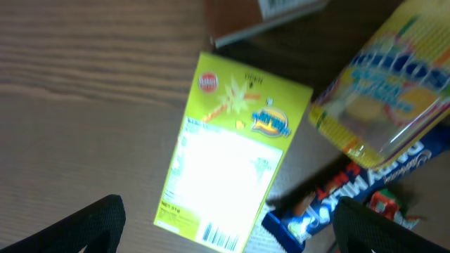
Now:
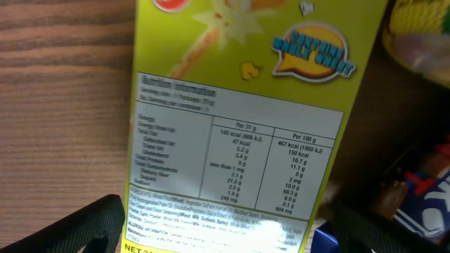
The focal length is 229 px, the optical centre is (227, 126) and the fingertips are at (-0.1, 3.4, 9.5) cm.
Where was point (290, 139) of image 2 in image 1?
[256, 160]
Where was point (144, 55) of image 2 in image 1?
[190, 109]
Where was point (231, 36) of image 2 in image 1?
[233, 108]
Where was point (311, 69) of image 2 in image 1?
[269, 130]
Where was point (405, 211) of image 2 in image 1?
[312, 207]
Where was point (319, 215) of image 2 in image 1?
[273, 205]
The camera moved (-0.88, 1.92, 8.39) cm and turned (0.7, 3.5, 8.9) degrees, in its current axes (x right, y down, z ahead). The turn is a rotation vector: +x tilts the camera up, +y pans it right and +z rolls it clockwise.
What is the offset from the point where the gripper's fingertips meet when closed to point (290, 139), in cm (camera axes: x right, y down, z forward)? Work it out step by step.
Match in image 1: (256, 160)
Lens distortion: small
With the camera's turn undone = (256, 160) rotated by (-0.7, -3.5, -8.9) degrees = (247, 159)
Parallax in x = 247 - 290 = -43 px
Pixels from centre = 247 - 227 = 20 px
Depth = (focal length * move right - pixels from centre * move ahead) / parallax = (229 * (-0.88) - 20 * 8.39) / (-43) = (-201.52 - 167.8) / (-43) = -369.32 / (-43) = 8.6 cm
Right of the camera = (x - centre x) * depth / focal length = (290 - 227) * 8.6 / 229 = 2.4 cm
Down from the camera = (y - centre y) * depth / focal length = (139 - 126) * 8.6 / 229 = 0.5 cm
Offset = (right, down, depth) - fingertips = (2.4, 0.5, 8.6) - (-0.1, 3.4, 9.5) = (2.5, -2.9, -0.9) cm
Would closing now pinch that exact spot? no
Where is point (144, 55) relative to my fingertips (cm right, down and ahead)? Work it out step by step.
Match in image 1: (190, 109)
Lens distortion: small
With the camera's turn undone = (190, 109) rotated by (-0.7, -3.5, -8.9) degrees = (174, 119)
Parallax in y = 119 - 55 = 64 px
Pixels from centre = 119 - 126 = -7 px
Depth = (focal length * move down - pixels from centre * move ahead) / parallax = (229 * 1.92 - (-7) * 8.39) / 64 = (439.68 - (-58.73)) / 64 = 498.41 / 64 = 7.8 cm
Right of the camera = (x - centre x) * depth / focal length = (144 - 227) * 7.8 / 229 = -2.8 cm
Down from the camera = (y - centre y) * depth / focal length = (55 - 126) * 7.8 / 229 = -2.4 cm
Offset = (right, down, depth) - fingertips = (-2.8, -2.4, 7.8) - (-0.1, 3.4, 9.5) = (-2.7, -5.8, -1.7) cm
Would closing now pinch that exact spot? no
